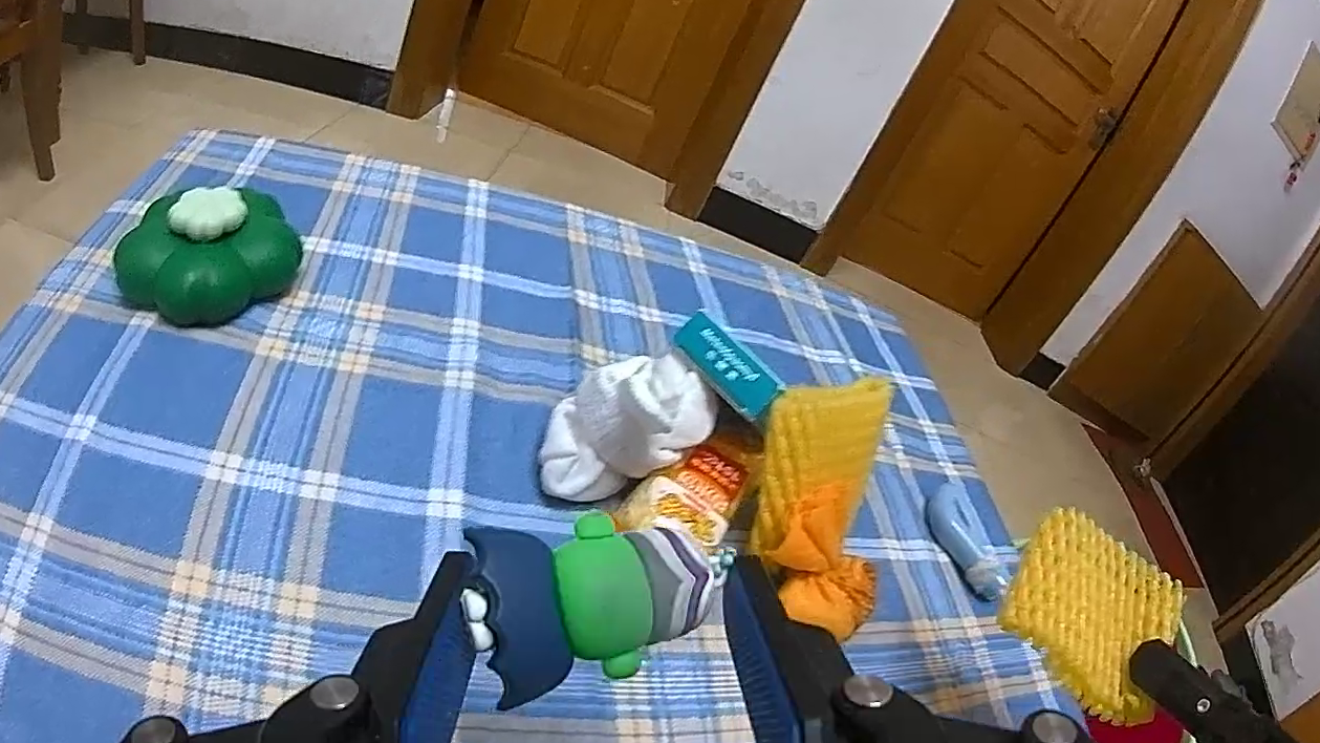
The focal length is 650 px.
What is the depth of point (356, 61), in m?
1.621
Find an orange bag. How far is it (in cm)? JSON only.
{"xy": [817, 566], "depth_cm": 23.9}
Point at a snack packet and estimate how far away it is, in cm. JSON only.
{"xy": [692, 492], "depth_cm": 25.4}
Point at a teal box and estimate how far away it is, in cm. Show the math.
Pixel: (729, 364)
Opposite edges: (684, 322), (769, 407)
Span in the image = sqrt((769 - 684)^2 + (407 - 322)^2) = 120 px
True span ≈ 5.0 cm
Depth = focal length * true span / span in the image = 650 * 5.0 / 120 = 27.1 cm
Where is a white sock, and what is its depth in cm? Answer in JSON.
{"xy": [629, 424], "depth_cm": 23.9}
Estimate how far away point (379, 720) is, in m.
0.068
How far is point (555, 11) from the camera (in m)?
1.744
